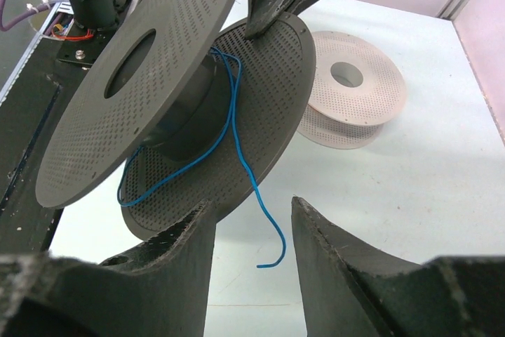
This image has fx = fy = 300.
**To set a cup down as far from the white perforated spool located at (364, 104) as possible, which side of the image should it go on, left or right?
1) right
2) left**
2

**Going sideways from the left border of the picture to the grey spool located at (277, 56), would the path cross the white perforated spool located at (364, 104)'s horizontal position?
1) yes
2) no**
2

